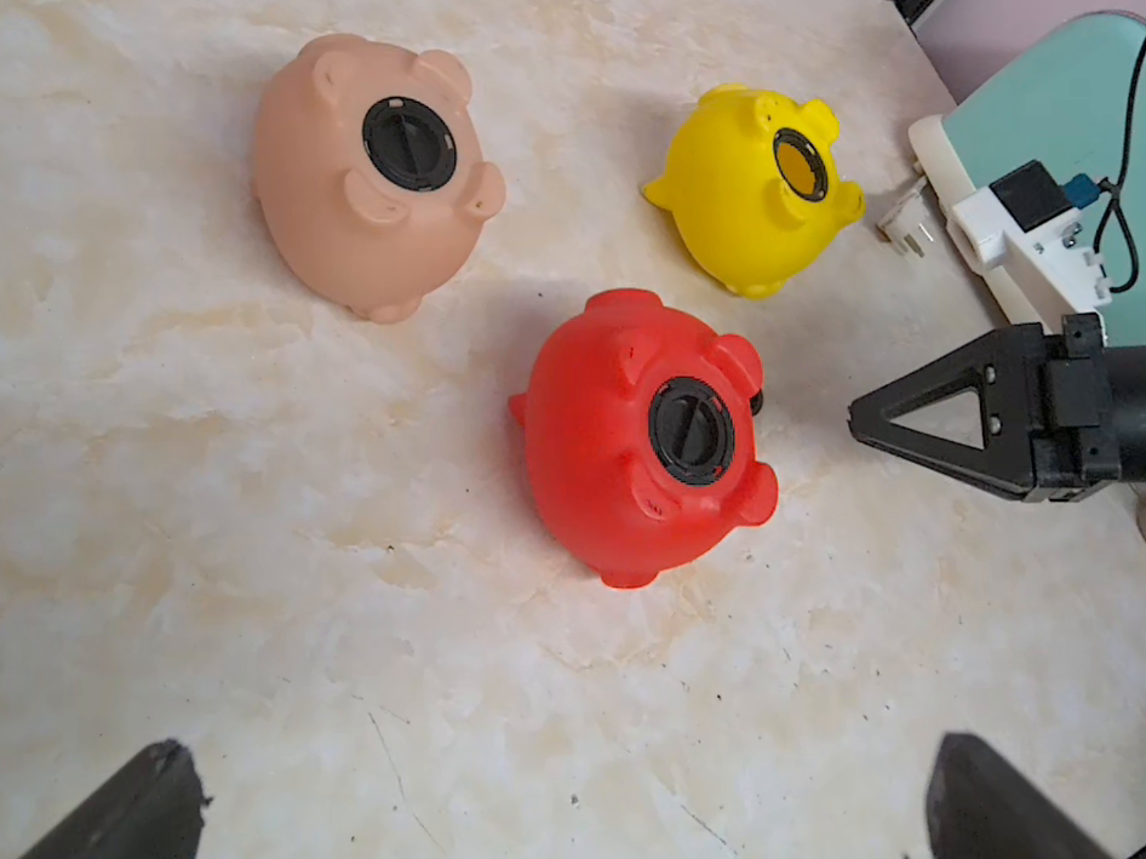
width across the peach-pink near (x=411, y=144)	0.099m
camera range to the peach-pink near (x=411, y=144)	0.352m
